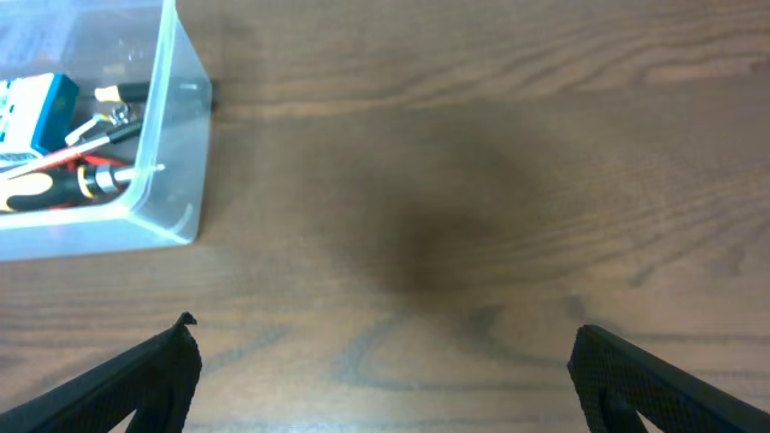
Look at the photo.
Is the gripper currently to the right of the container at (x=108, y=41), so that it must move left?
yep
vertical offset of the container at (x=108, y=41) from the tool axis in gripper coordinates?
up: 6.9 cm
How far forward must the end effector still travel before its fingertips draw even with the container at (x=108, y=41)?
27.4 cm
